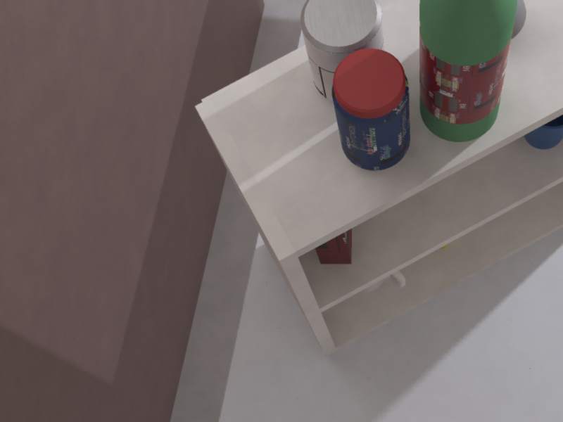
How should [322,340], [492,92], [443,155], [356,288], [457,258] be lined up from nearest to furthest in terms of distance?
[492,92] < [443,155] < [356,288] < [322,340] < [457,258]

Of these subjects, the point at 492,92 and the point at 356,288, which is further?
the point at 356,288

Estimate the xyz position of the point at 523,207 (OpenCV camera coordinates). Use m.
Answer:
(0.348, -0.005, 1.315)

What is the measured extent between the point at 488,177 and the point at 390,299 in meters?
0.27

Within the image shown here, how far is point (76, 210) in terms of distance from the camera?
1.33 metres

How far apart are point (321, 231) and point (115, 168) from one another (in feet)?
2.19

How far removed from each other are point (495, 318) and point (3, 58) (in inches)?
29.04

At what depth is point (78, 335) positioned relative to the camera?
1404 mm

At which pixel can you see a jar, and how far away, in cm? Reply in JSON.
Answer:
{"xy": [372, 108], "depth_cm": 76.9}

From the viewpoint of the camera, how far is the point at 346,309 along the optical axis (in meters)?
1.30

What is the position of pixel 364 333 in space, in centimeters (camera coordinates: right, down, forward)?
(11.7, 17.3, 129.2)

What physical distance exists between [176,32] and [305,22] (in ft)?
2.86

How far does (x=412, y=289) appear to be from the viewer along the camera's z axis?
1.30 metres

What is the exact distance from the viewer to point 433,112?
0.85 metres

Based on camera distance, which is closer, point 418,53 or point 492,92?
point 492,92

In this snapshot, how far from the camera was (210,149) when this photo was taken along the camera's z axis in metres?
1.97

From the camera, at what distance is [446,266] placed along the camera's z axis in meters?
1.30

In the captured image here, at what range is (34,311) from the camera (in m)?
1.25
